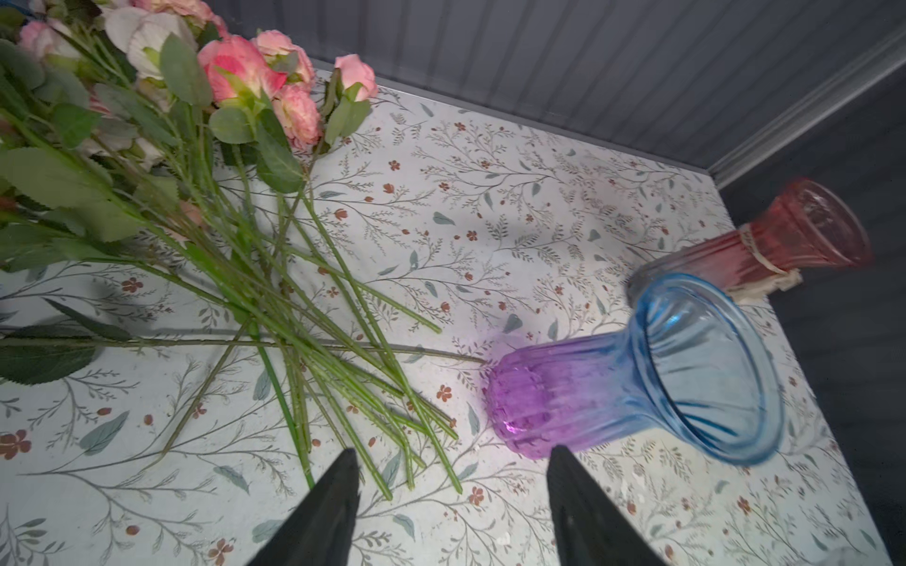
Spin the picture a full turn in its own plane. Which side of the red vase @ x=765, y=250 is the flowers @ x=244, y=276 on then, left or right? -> left
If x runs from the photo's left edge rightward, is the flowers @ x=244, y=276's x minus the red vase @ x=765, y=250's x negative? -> yes
